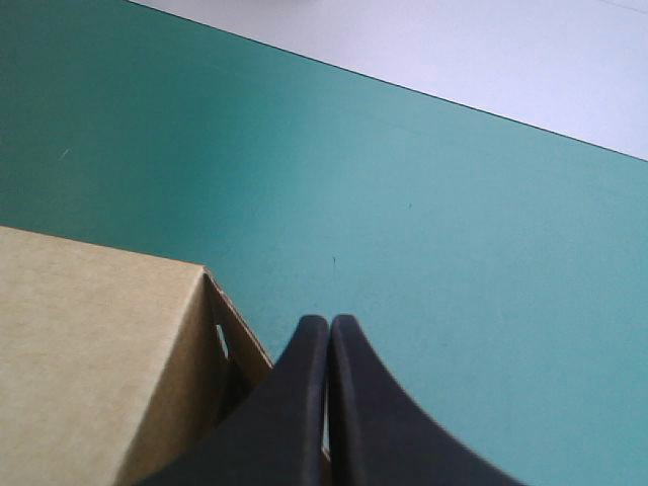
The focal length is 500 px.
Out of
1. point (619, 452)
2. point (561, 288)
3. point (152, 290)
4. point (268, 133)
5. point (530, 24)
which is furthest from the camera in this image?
point (530, 24)

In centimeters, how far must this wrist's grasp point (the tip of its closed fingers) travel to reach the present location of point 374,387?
3.7

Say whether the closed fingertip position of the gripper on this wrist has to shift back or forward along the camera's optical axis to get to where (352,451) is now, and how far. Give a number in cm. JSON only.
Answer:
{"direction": "back", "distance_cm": 5.5}

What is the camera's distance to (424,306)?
0.397m

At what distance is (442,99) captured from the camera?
0.518 meters

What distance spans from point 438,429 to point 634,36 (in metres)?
0.670

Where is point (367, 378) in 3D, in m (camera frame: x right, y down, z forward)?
(0.008, 0.028, 0.089)

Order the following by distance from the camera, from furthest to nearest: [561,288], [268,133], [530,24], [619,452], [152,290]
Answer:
[530,24]
[268,133]
[561,288]
[619,452]
[152,290]

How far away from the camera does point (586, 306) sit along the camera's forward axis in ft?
1.340

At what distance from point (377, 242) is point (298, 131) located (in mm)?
138

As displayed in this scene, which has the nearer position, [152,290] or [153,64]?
[152,290]

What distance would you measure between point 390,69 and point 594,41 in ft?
0.820

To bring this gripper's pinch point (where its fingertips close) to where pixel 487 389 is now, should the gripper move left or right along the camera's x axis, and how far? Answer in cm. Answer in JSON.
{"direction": "right", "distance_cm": 11.9}

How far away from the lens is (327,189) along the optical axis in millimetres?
448

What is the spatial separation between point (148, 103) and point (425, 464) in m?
0.478

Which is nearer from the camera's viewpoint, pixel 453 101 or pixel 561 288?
pixel 561 288

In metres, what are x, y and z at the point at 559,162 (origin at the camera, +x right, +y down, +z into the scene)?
(0.227, -0.055, 0.485)

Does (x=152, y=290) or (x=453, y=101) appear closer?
(x=152, y=290)

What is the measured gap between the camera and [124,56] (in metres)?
0.511

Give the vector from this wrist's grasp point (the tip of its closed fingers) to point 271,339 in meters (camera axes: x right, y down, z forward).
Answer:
(-0.039, 0.058, 0.251)

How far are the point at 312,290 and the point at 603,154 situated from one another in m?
0.324

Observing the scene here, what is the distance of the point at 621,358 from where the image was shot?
1.270 ft

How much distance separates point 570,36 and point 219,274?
0.482 meters

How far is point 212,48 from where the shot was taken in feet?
1.727

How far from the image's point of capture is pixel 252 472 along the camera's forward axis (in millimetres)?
61

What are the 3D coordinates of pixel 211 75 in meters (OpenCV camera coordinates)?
(-0.113, -0.146, 0.507)

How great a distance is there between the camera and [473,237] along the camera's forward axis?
0.434 metres
